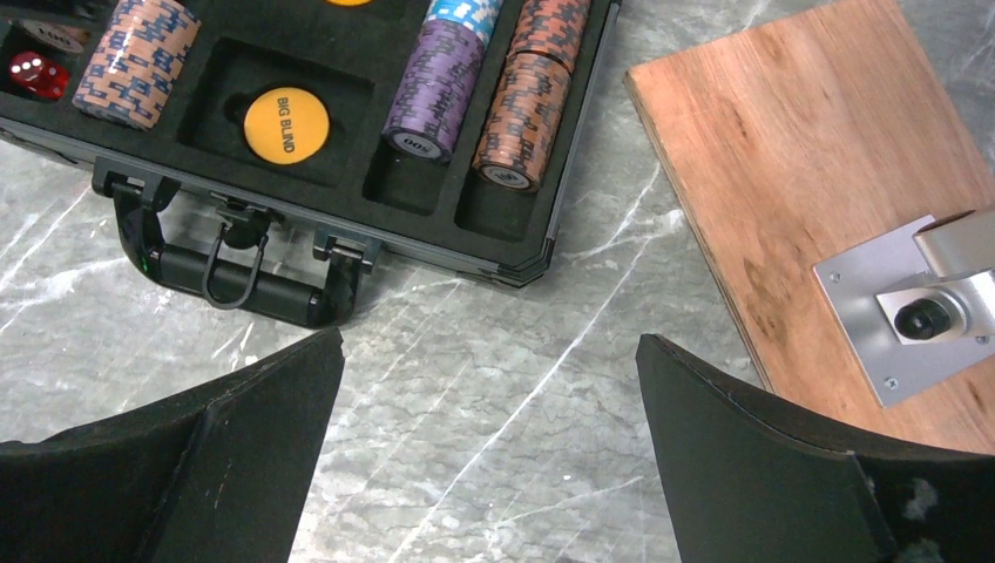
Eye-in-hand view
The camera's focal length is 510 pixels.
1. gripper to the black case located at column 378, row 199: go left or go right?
left
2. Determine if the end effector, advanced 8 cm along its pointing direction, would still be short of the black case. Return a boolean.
true
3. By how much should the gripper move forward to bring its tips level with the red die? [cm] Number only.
18
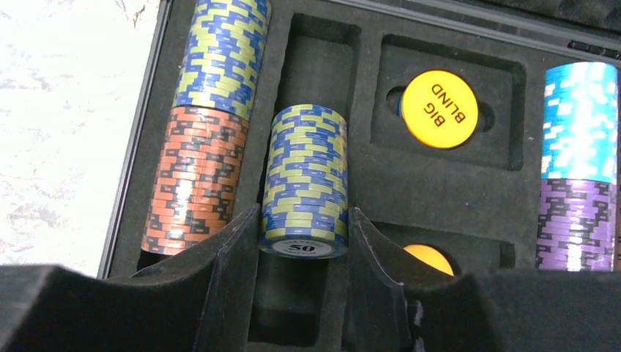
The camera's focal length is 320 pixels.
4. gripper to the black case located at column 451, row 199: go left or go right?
right
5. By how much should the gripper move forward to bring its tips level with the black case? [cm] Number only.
2
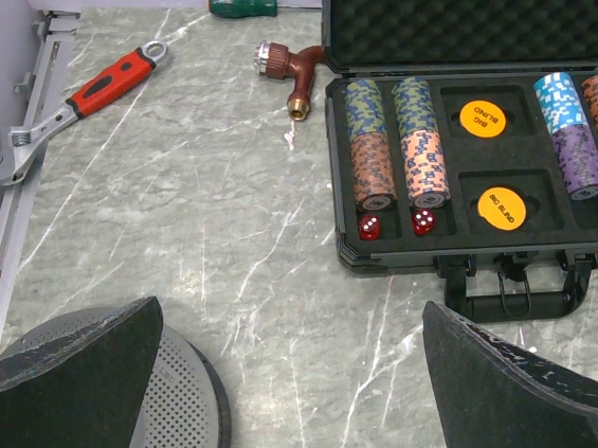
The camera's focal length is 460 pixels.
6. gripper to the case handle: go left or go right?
right
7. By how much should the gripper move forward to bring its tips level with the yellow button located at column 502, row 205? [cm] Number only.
25
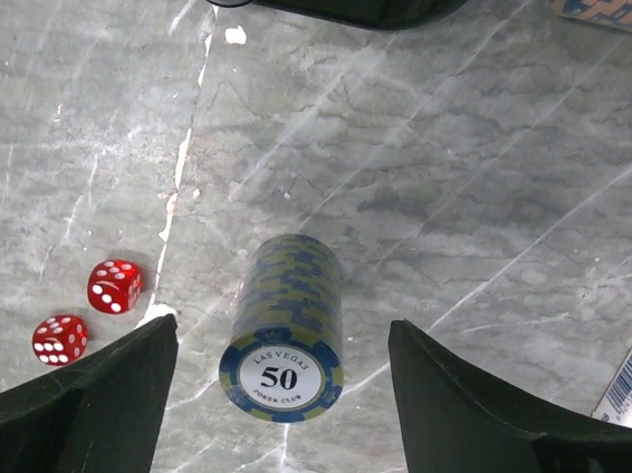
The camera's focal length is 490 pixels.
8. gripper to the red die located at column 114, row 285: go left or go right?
left
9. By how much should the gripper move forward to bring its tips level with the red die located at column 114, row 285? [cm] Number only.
4
